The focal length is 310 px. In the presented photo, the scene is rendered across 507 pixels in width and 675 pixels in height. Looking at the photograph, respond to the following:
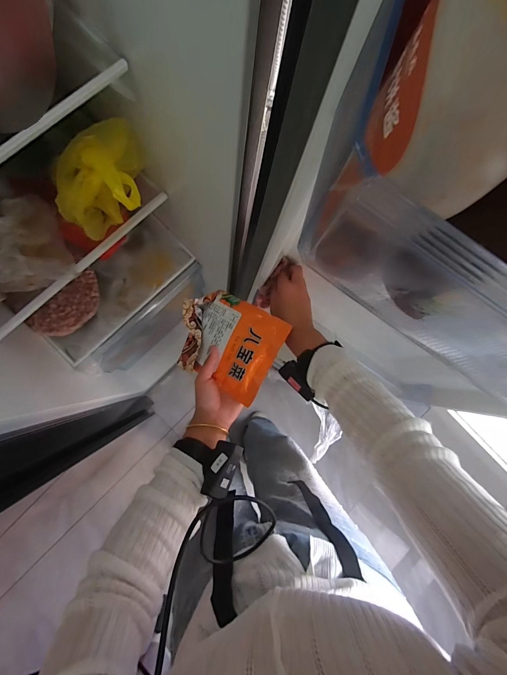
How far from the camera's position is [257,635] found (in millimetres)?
251

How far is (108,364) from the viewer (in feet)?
3.01

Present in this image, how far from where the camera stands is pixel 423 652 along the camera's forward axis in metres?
0.21

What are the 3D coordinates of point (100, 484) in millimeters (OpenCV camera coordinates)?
(-596, 573, 1211)

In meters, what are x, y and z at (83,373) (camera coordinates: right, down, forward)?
(-0.424, 0.090, 0.773)

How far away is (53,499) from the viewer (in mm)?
1142

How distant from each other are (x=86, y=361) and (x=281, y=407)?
851mm

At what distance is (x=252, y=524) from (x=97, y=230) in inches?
22.27

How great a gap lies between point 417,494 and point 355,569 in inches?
7.53

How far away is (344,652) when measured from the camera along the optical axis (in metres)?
0.21

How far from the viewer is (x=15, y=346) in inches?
24.55

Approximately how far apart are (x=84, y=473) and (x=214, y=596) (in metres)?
1.02

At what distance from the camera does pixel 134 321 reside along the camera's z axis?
839 mm

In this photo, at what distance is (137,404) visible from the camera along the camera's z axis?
1.25 meters

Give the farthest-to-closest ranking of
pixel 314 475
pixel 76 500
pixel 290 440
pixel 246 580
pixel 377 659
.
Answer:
pixel 76 500, pixel 290 440, pixel 314 475, pixel 246 580, pixel 377 659

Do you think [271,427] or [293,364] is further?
[271,427]

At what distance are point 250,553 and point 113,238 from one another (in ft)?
1.88

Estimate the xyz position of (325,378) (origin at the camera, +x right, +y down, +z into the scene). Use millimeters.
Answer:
(99, 57, 429)

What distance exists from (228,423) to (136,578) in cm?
20.4

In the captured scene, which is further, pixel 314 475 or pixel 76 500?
pixel 76 500

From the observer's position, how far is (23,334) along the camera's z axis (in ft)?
2.07

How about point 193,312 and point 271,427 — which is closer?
point 193,312

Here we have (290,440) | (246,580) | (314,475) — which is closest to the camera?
(246,580)
